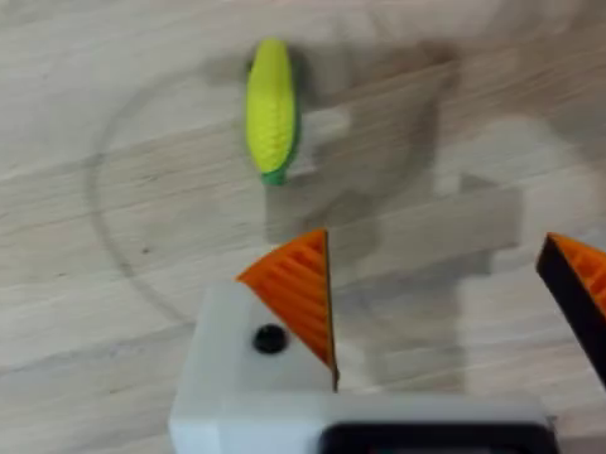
The yellow vegetable located at (270,106) is how far from the camera in centimetres? Leave out the unit.
28.9
Pixel (101,27) is how far from the camera in centimetres? Leave out the unit.
31.4
Pixel (264,37) is how far from the camera in centimetres? Leave out the unit.
31.0
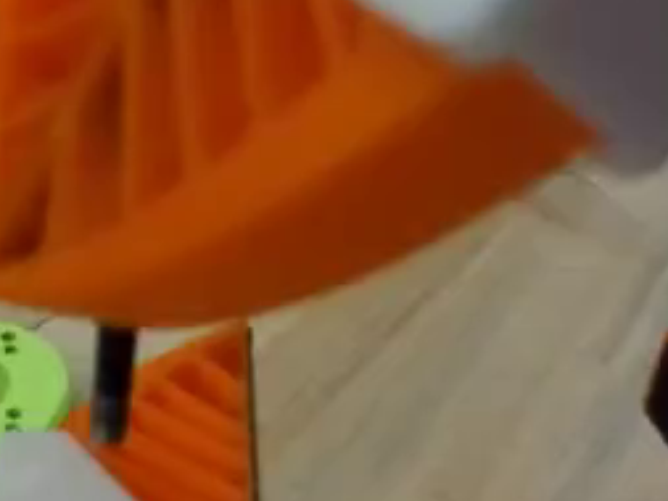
Pixel (159,404) is how far from the camera in centimetres? Leave out the unit.
12.4
Pixel (547,320) is how far from the camera in centimetres? Leave out the unit.
49.7
Pixel (553,296) is how far from the camera in centimetres? Leave out the unit.
51.6
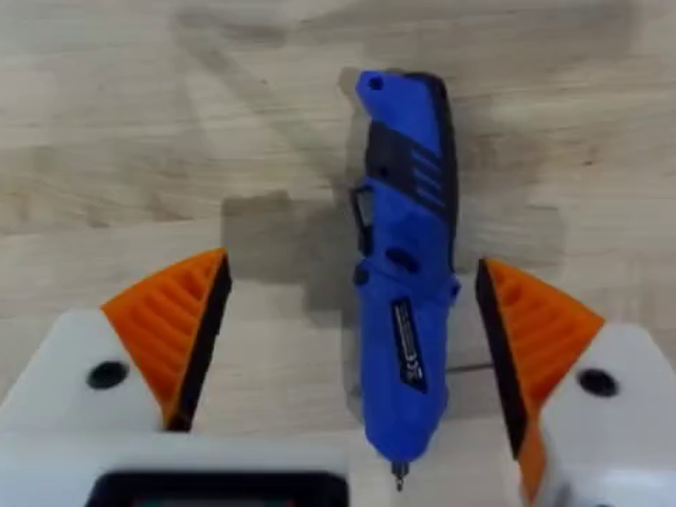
The screwdriver located at (403,268) is how far from the camera in centimetres? Leave out the unit.
25.6
Pixel (109,149) is how far from the camera in centimetres? Leave out the unit.
27.7
Pixel (61,140) is how far from the camera in centimetres? Leave out the unit.
27.5
